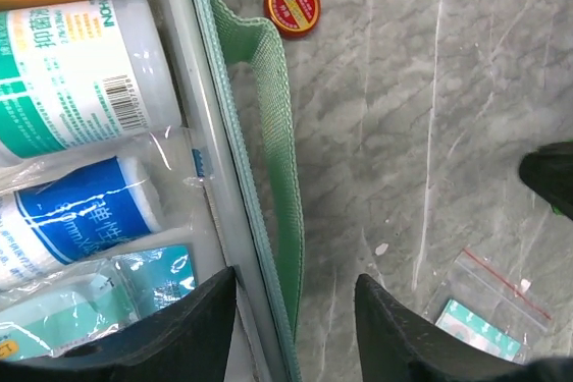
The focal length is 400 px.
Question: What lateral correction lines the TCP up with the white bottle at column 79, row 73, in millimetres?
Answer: I'd say 65mm left.

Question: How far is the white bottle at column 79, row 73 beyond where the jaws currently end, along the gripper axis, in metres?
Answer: Roughly 0.031m ahead of the tips.

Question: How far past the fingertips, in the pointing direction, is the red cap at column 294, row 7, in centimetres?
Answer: 11.0cm forward.

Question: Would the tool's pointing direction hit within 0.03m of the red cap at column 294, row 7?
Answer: no

